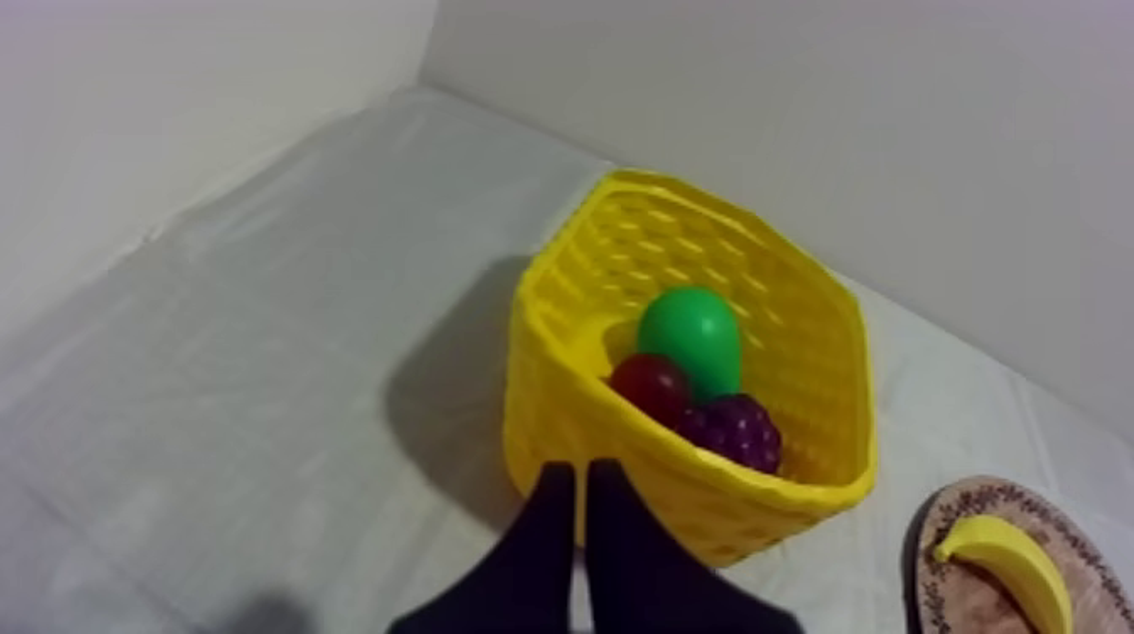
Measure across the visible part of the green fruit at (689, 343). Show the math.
Real span ≈ 6.4 cm
Endpoints: (638, 343), (739, 343)
Span in the image = 739 − 638 = 101 px
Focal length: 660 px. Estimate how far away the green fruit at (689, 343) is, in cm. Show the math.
Distance = focal length × real span / span in the image = 660 × 6.4 / 101 = 41.8 cm
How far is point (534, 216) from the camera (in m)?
0.519
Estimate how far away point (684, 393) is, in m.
0.370
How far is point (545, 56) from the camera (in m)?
0.671
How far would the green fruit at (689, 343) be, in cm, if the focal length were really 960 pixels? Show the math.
Distance = focal length × real span / span in the image = 960 × 6.4 / 101 = 60.8 cm
